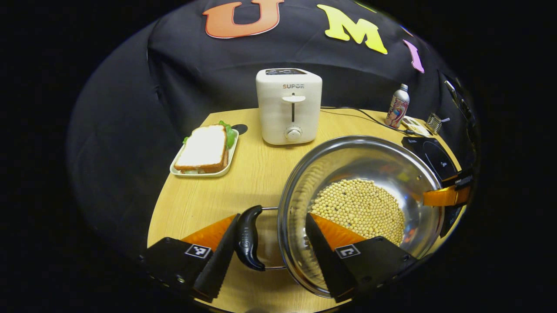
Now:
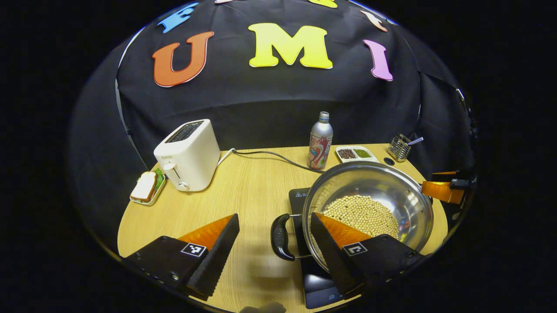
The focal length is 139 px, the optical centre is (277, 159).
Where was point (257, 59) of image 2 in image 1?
[332, 31]
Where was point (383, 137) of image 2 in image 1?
[418, 114]
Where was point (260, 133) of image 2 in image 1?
[330, 97]
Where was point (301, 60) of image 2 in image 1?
[366, 42]
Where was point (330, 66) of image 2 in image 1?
[385, 52]
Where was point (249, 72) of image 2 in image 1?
[324, 40]
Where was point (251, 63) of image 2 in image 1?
[327, 33]
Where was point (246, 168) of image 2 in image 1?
[340, 124]
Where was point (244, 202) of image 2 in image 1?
hidden
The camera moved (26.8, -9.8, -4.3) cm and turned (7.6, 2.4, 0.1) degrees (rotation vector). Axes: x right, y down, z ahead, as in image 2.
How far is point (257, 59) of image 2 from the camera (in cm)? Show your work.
Same point in image 1: (332, 31)
Lens distortion: too large to triangulate
Estimated depth ~ 39.1 cm
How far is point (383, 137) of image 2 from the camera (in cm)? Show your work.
Same point in image 1: (418, 114)
Lens distortion: too large to triangulate
Estimated depth ~ 60.5 cm
